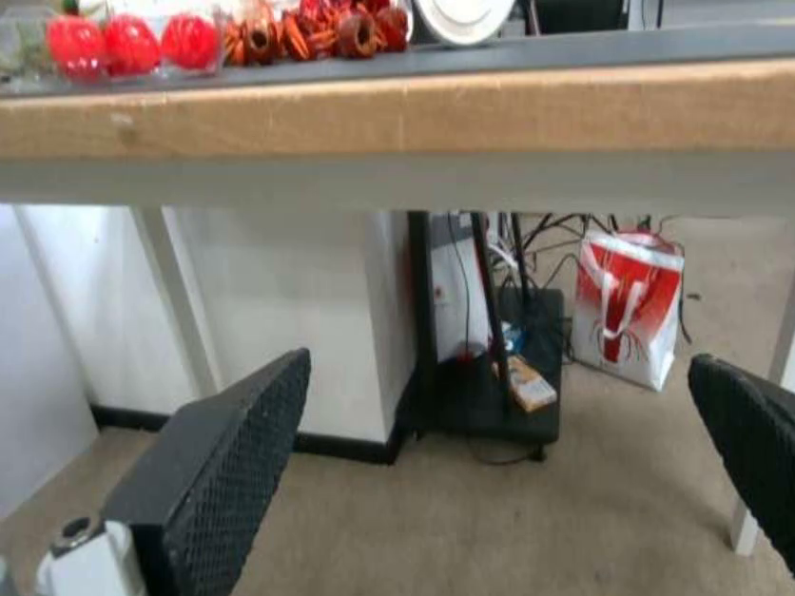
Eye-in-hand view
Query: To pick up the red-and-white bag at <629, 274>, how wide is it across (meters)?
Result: 0.28
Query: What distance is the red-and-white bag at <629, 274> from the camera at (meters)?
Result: 1.26
